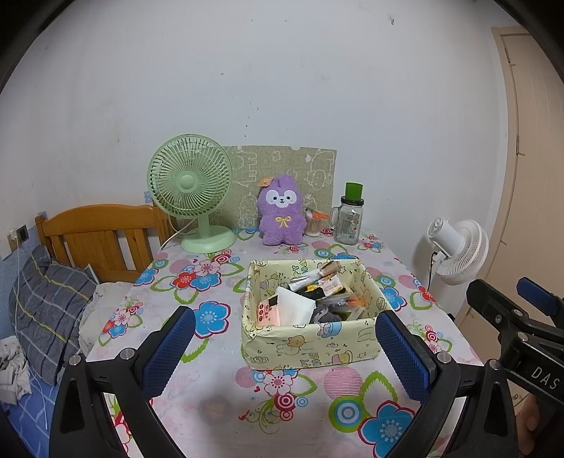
Assess if the bench at (109, 235) is at a larger distance from the camera than the surface at (203, 69). Reply YES or NO.
YES
Assess if the green patterned board at (282, 165) is at a larger distance from the camera than the green desk fan at (190, 186). Reply YES or NO.
YES
Assess if the surface at (215, 369) is at a larger distance from the camera than the surface at (416, 363). Reply YES or NO.
YES
Assess if the white floor fan at (462, 251) is at a larger distance from the camera than the yellow cartoon-print storage box at (310, 347). Reply YES or NO.
YES
